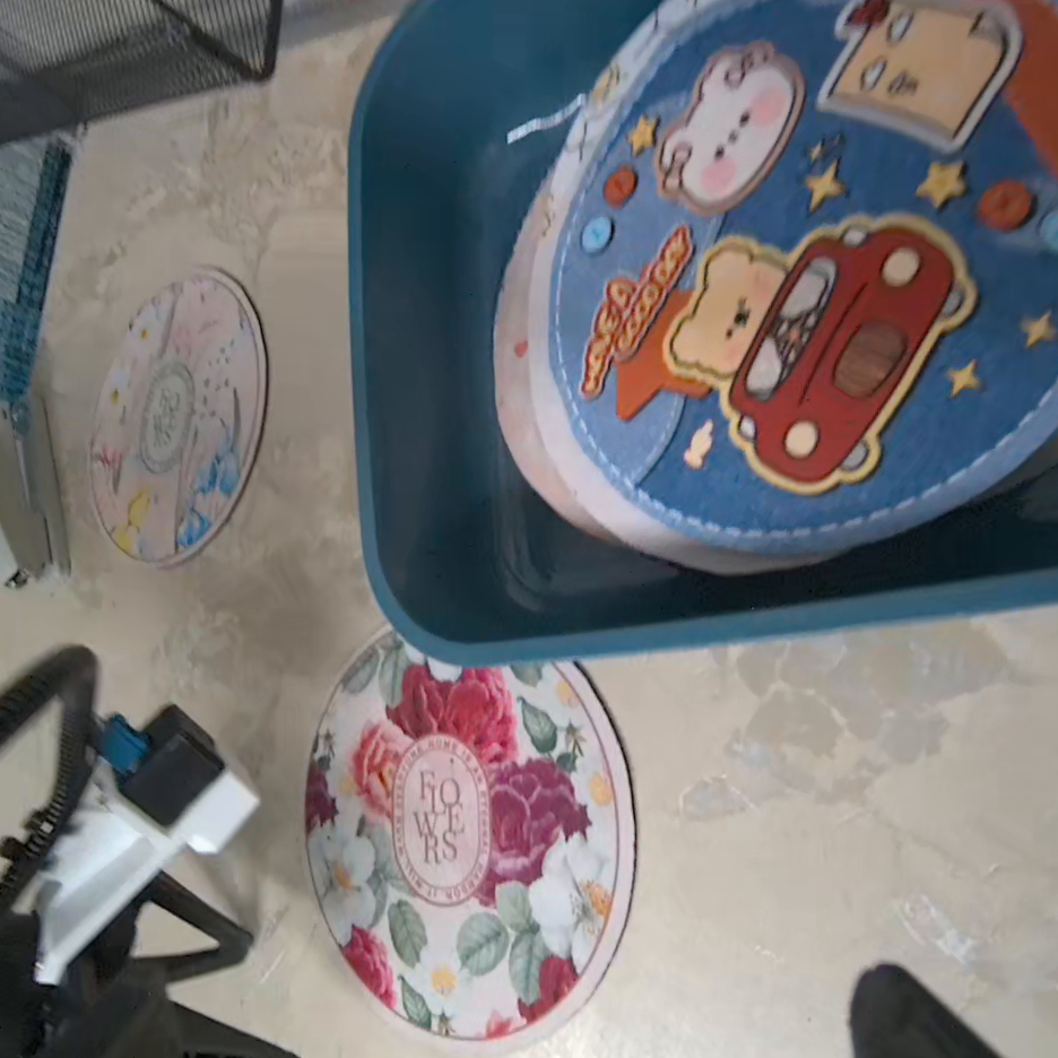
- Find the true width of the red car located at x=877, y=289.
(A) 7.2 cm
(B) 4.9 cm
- B
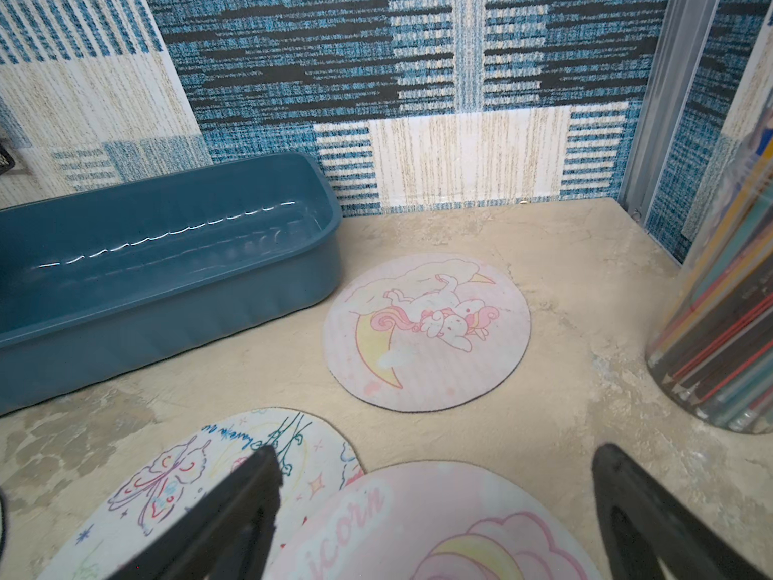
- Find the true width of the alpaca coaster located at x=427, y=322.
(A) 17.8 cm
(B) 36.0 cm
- A
